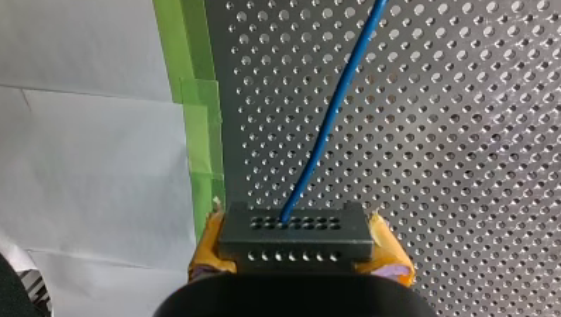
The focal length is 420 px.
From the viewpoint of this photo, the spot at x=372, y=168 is 44.6 centimetres away.
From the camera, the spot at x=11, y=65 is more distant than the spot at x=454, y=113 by 6.8 centimetres.
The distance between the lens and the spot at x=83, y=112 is 48.1 centimetres.
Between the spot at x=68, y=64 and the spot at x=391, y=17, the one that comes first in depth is the spot at x=391, y=17.
